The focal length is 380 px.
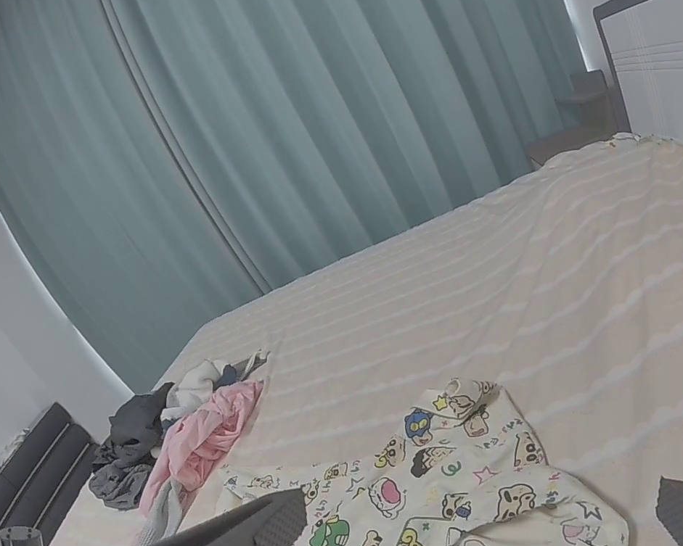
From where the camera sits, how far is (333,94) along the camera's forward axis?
1.48 m

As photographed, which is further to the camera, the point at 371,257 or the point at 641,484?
the point at 371,257

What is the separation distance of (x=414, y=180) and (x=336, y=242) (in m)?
0.46

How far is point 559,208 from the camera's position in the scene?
2.111 ft

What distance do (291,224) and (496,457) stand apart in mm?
1546

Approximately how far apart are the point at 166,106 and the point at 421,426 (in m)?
1.80

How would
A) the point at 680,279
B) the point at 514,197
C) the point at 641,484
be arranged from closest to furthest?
1. the point at 641,484
2. the point at 680,279
3. the point at 514,197

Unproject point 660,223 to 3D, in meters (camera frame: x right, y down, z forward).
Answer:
(0.418, -0.078, 0.382)

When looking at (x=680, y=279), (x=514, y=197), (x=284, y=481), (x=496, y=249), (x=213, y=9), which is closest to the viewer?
(x=680, y=279)

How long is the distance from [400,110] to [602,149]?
0.79 meters

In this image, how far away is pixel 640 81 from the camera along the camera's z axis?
75.5 cm

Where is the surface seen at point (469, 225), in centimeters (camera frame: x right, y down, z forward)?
(35.8, -13.9, 102.7)

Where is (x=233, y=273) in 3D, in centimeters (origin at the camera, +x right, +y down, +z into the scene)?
(-55.2, 0.0, 197.9)

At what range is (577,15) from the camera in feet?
3.37

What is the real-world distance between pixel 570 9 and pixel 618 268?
51.43 inches

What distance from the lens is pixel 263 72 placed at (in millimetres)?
1512

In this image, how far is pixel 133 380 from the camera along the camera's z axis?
2.69 metres

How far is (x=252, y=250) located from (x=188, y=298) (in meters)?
0.56

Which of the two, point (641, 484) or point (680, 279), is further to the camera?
point (680, 279)

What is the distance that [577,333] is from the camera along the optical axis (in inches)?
16.08

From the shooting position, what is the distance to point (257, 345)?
3.877 feet

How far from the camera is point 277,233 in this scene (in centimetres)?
182.6
